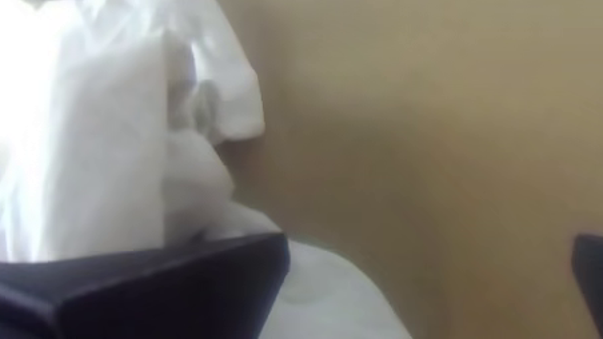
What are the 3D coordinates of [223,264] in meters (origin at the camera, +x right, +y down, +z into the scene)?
(-0.016, 0.018, 0.087)

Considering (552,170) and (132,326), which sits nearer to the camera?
(132,326)

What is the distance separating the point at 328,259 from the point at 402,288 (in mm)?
51

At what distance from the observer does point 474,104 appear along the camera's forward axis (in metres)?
0.305

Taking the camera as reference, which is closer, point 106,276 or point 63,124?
point 106,276

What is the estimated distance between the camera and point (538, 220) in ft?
0.892

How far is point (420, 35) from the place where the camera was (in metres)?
0.332

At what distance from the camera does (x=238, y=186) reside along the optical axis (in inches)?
13.16

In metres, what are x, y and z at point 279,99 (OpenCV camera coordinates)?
(-0.017, -0.052, 0.345)

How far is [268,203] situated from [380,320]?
0.381 ft

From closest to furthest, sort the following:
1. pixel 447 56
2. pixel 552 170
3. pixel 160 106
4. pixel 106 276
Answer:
pixel 106 276 < pixel 160 106 < pixel 552 170 < pixel 447 56

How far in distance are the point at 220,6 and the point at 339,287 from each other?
10.29 inches

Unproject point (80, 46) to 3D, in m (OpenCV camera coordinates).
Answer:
(-0.126, -0.062, 0.226)

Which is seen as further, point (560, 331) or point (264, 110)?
point (264, 110)

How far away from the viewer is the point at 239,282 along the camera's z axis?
0.303 feet

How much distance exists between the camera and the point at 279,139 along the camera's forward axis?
33.6 cm

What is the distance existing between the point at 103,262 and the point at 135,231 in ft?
0.460

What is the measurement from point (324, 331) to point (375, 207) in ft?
0.313

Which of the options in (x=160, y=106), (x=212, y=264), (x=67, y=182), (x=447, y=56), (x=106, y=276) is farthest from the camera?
(x=447, y=56)

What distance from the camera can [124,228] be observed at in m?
0.198

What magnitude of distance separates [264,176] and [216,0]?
0.174 m

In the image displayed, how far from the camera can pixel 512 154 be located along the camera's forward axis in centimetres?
28.8

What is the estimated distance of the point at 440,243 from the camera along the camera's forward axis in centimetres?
28.5
